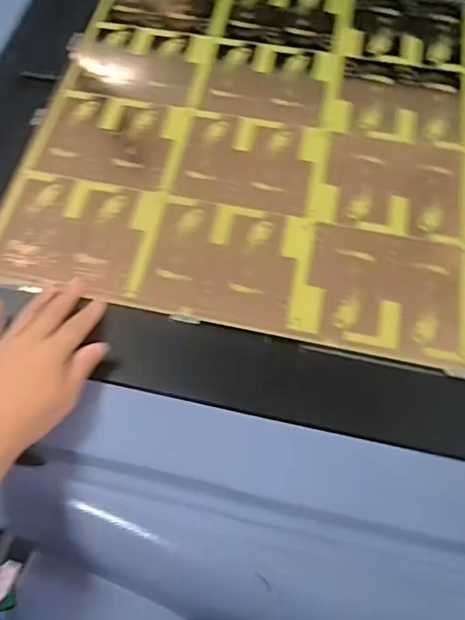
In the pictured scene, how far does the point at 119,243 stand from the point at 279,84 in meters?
0.272

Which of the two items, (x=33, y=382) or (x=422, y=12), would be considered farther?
(x=422, y=12)

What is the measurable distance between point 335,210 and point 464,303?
149 millimetres

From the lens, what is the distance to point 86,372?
407 mm

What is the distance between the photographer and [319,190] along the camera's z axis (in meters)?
0.532

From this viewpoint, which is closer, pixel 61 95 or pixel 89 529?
pixel 89 529

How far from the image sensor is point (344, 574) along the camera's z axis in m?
0.403

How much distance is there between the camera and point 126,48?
0.619 meters

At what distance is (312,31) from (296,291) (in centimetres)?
35.6

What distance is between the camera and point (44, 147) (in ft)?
1.785

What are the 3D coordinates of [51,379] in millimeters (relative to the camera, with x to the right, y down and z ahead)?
(-142, 55, 385)

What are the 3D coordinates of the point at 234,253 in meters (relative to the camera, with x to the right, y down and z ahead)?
(-0.001, -0.053, 0.493)

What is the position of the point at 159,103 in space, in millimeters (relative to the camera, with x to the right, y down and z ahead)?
(-85, -231, 580)

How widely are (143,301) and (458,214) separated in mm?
323

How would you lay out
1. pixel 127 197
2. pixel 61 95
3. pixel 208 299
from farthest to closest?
pixel 61 95 → pixel 127 197 → pixel 208 299

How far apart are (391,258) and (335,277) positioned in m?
0.060

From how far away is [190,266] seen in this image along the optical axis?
1.579 feet

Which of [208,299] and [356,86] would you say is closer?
[208,299]

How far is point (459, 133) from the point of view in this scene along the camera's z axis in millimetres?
574

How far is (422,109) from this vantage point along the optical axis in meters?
0.589

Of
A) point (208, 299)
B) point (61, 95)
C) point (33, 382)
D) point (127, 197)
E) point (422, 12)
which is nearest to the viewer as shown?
point (33, 382)

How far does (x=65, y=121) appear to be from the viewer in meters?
0.561

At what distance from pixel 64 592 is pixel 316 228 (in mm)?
392
